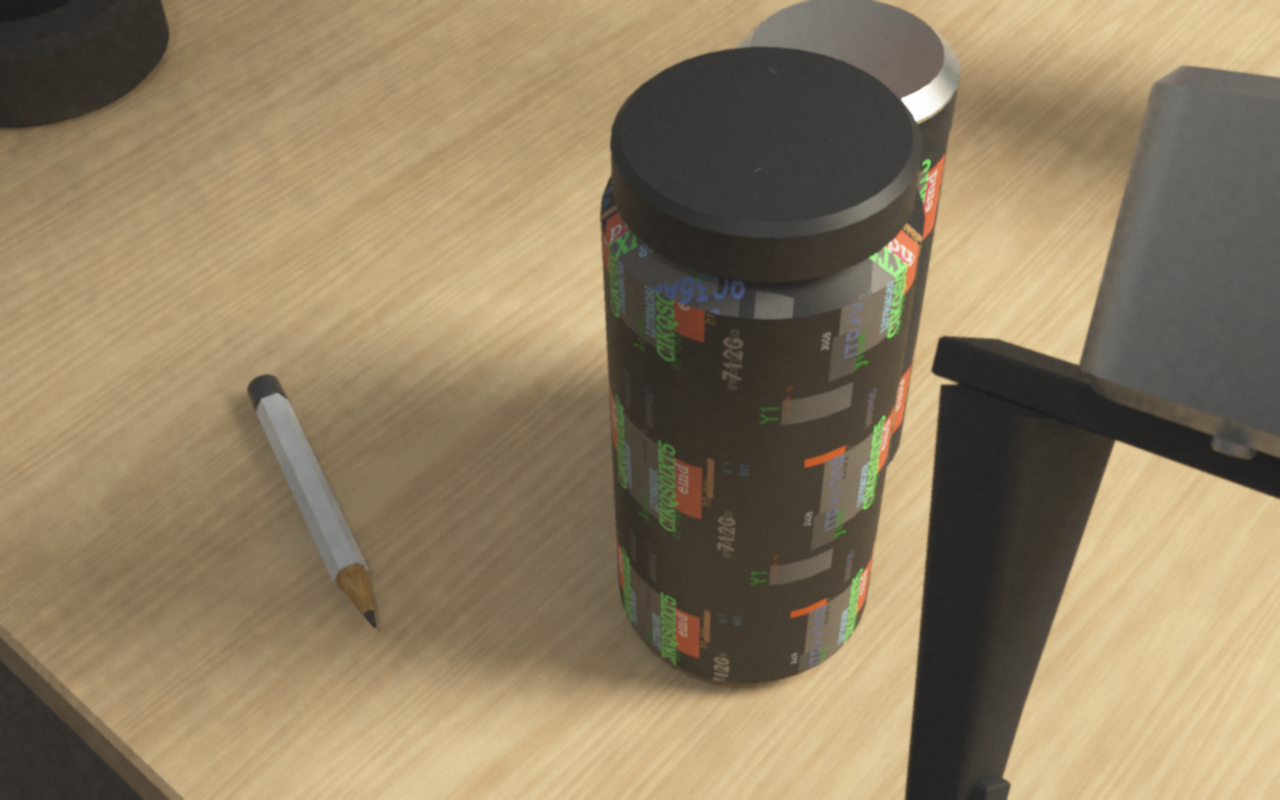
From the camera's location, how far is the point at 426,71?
57.7cm

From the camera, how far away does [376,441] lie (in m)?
0.444

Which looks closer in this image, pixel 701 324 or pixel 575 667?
pixel 701 324

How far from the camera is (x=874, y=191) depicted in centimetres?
27.8

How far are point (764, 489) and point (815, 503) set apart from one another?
0.047 feet

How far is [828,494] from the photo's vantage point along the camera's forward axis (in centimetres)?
32.8

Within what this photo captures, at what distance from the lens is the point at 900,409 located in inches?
16.24

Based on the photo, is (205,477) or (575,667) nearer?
(575,667)

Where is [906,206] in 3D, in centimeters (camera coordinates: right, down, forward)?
(5.2, -3.7, 28.7)

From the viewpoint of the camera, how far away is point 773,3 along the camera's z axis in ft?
1.986

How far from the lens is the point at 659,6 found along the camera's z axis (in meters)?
0.606

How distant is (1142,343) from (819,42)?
0.185 m

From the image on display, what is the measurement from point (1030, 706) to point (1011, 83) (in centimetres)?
27.6

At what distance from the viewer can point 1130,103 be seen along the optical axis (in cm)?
55.3

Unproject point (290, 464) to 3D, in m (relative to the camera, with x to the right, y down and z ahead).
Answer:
(-0.100, 0.019, 0.426)

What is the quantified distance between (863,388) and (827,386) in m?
0.011

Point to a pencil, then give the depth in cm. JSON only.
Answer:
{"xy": [312, 492], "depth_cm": 41.8}
